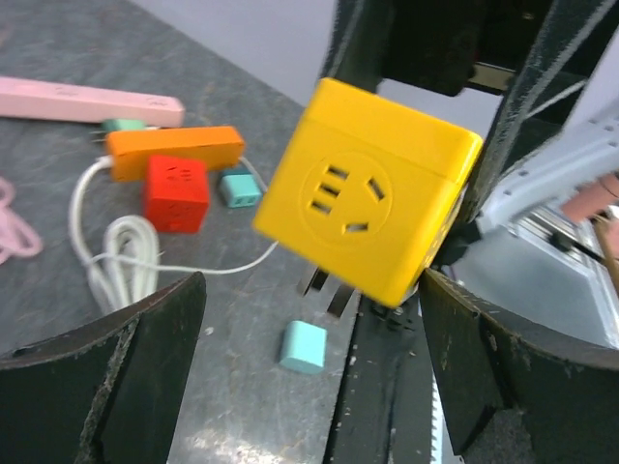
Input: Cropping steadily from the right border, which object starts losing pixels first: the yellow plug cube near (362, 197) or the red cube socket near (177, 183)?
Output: the yellow plug cube
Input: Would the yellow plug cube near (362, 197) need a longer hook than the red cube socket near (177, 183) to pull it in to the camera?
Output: no
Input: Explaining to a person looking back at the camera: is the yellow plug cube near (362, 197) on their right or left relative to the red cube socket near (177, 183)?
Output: left
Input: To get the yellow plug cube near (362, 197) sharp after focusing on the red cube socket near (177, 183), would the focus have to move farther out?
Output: no
